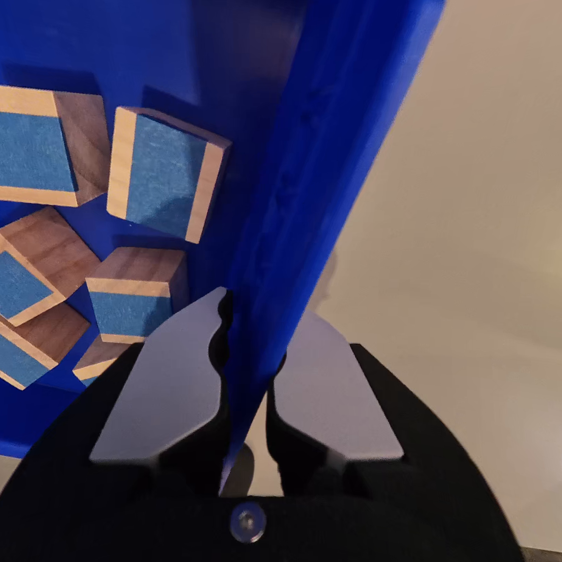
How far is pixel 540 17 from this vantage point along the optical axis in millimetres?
140

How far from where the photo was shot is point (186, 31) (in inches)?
5.01

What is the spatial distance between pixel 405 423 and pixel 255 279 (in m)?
0.068

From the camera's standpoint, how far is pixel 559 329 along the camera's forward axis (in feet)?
0.695

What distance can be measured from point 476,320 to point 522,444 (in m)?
0.152

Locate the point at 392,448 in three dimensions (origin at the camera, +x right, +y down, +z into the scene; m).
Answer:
(0.024, 0.037, 0.065)

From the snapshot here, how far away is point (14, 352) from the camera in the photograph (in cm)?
15.0

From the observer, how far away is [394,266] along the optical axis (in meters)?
0.185

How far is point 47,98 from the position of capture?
10.3 centimetres

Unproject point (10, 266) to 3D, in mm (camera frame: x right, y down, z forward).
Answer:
(-123, -6, 127)

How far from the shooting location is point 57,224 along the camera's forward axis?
14.9 cm

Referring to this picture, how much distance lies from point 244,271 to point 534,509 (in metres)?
0.453

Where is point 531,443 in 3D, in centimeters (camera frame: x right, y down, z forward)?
(20.9, 14.1, 26.8)

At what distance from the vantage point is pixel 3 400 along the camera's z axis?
0.185 meters

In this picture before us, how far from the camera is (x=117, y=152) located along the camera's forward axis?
11.1 cm

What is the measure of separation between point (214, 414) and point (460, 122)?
163 millimetres

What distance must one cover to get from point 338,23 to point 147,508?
0.392ft
